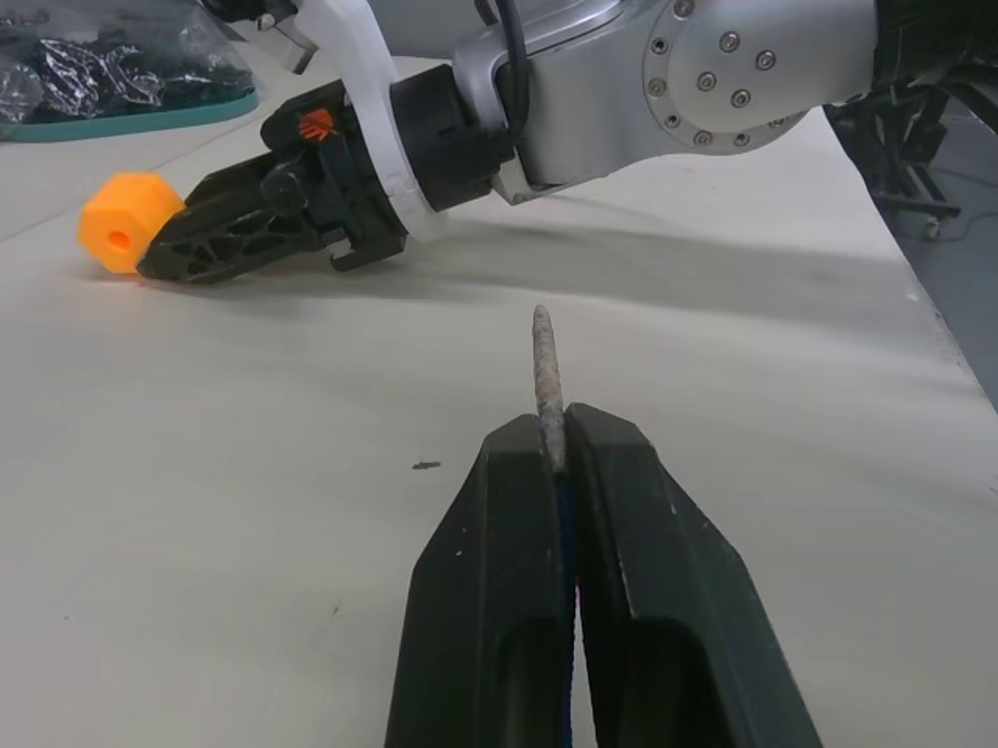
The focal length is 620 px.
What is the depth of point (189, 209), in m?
0.225
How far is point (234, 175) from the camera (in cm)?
22.1
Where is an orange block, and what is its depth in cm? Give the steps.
Location: (133, 206)
Opposite edges: (93, 255), (166, 182)
Span in pixels = √((166 - 93)² + (255 - 182)²) = 103 px
True span ≈ 3.9 cm
Distance = focal length × true span / span in pixels = 620 × 3.9 / 103 = 23.5 cm
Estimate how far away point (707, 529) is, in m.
0.068
